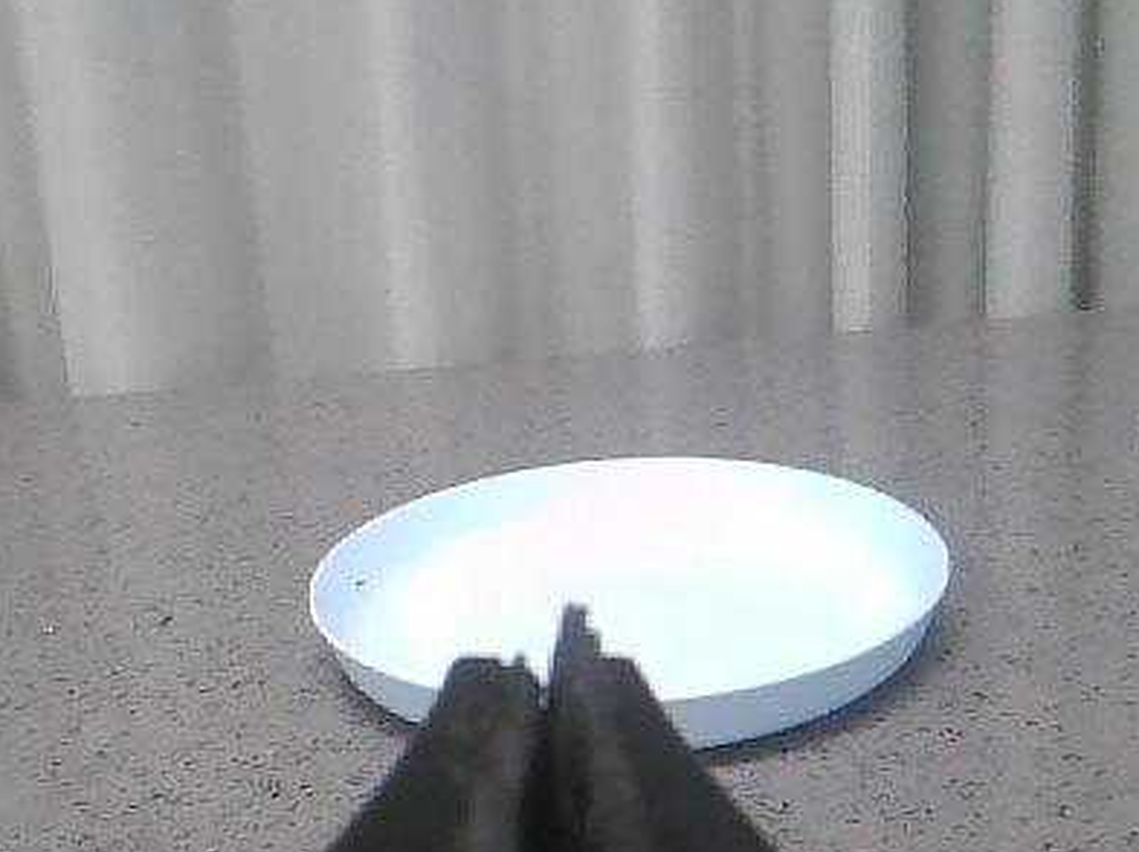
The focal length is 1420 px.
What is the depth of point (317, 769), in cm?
35.1
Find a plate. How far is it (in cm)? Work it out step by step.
Location: (763, 586)
Endpoints: (321, 567), (927, 622)
Span in pixels = √((927 - 321)² + (622 - 567)²) = 608 px
Physical span ≈ 18.0 cm
Distance = focal length · physical span / span in pixels = 1420 · 18.0 / 608 = 42.0 cm
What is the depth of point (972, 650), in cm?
38.9
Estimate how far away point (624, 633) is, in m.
0.414
